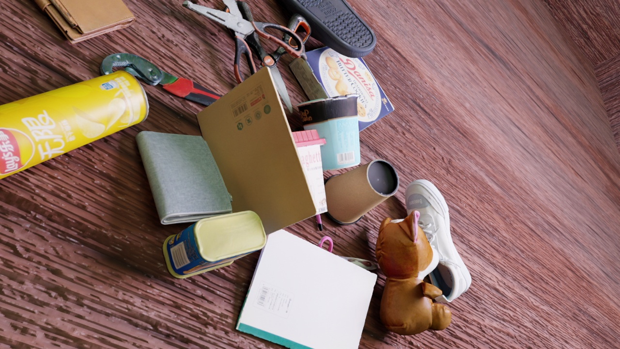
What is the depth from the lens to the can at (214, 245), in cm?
55.6
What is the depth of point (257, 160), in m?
0.599
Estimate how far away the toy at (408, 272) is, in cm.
74.8
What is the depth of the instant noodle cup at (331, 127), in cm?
76.5
